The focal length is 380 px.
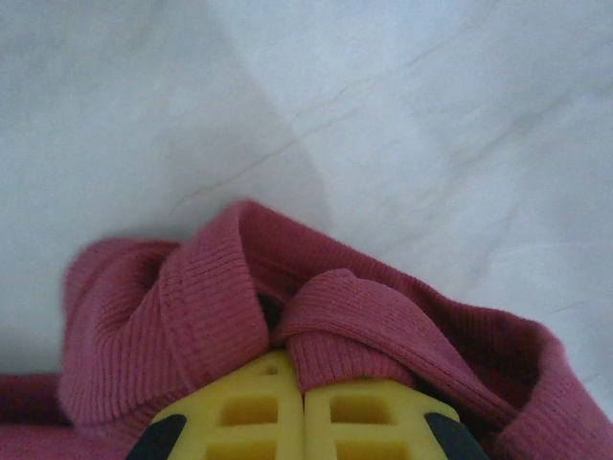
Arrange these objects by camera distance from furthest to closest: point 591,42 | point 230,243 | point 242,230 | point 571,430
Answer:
point 591,42, point 242,230, point 230,243, point 571,430

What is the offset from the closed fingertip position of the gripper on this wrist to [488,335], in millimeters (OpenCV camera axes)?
(48, -8, 5)

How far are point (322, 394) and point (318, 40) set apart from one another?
101 mm

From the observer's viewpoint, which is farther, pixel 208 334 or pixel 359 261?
pixel 359 261

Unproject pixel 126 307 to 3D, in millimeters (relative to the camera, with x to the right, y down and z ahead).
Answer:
(-42, 18, 89)

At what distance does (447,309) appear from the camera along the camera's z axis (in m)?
0.109

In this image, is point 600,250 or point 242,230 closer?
point 242,230

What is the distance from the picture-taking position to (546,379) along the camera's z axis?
7.2 centimetres

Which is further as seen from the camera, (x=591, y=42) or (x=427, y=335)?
(x=591, y=42)

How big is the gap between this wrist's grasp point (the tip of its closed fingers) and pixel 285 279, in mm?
31

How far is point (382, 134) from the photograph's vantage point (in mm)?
127

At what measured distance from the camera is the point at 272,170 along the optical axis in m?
0.121

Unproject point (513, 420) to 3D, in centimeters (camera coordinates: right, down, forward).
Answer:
(4.0, 3.5, 7.0)

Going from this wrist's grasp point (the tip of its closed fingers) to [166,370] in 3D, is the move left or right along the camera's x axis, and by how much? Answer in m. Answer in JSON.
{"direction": "left", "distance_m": 0.028}

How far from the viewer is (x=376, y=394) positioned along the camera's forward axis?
0.228ft

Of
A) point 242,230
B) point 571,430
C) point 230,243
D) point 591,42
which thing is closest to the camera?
point 571,430

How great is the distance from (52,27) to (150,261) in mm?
68

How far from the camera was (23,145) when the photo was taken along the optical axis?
0.340 ft

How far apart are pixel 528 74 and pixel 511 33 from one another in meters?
0.016

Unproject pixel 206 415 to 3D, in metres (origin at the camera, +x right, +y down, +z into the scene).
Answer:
(-0.016, 0.031, 0.063)

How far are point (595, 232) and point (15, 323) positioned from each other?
0.704 ft

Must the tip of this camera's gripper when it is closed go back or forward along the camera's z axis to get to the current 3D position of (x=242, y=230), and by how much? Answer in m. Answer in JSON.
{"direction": "forward", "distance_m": 0.020}

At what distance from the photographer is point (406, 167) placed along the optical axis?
5.15 inches

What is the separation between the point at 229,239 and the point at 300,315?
2.4cm

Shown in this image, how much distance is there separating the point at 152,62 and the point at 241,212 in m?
0.050

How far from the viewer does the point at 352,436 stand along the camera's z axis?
5.7 cm

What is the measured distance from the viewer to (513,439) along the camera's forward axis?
6.3cm
